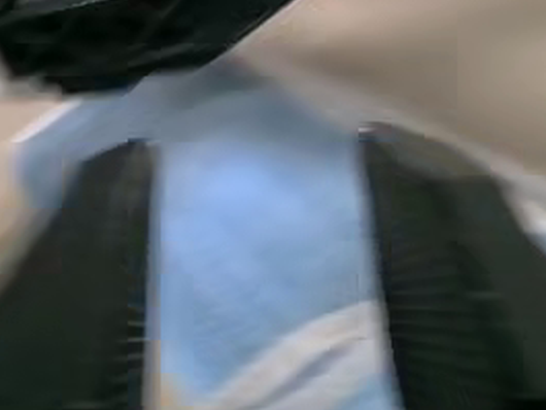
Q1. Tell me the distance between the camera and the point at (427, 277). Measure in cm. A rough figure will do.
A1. 8 cm

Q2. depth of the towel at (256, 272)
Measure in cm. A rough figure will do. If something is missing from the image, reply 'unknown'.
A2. 26 cm

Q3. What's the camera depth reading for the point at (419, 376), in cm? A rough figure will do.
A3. 8 cm

